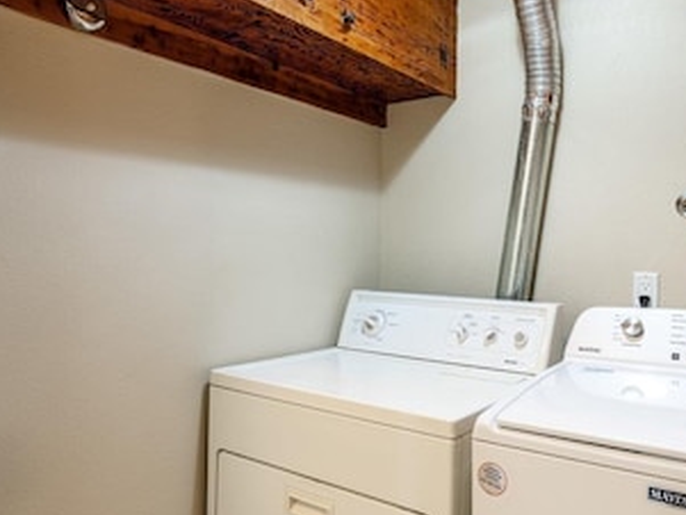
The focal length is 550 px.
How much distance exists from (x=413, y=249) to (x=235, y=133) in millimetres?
852

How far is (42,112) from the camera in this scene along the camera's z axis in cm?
133

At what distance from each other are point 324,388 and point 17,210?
2.66 feet

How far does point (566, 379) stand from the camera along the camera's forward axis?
138 cm

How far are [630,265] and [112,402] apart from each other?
5.12 ft

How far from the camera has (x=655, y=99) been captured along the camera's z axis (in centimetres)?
166

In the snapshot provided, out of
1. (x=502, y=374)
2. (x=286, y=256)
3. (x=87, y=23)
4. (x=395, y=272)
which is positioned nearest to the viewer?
(x=87, y=23)

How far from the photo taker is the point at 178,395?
159 cm

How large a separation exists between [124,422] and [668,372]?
4.67 feet

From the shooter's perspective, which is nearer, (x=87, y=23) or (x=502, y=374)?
(x=87, y=23)

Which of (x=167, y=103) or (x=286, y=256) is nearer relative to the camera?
(x=167, y=103)

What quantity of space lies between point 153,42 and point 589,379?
4.75 feet

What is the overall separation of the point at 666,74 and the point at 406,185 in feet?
3.28

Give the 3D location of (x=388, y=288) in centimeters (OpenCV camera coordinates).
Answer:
(20, 13, 227)

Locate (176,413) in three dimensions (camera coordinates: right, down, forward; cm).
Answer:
(-45, 43, 158)

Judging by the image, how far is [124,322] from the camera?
4.83 ft

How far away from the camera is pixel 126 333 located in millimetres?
1475

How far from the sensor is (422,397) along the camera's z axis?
4.39 ft

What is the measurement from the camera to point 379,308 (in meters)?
1.98

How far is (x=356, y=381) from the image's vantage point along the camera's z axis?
4.95 ft

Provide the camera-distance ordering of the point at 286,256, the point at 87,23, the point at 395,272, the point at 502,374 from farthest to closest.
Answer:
1. the point at 395,272
2. the point at 286,256
3. the point at 502,374
4. the point at 87,23

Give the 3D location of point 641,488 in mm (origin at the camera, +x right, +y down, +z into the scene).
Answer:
(510, 391, 897)

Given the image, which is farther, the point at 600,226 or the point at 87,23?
the point at 600,226
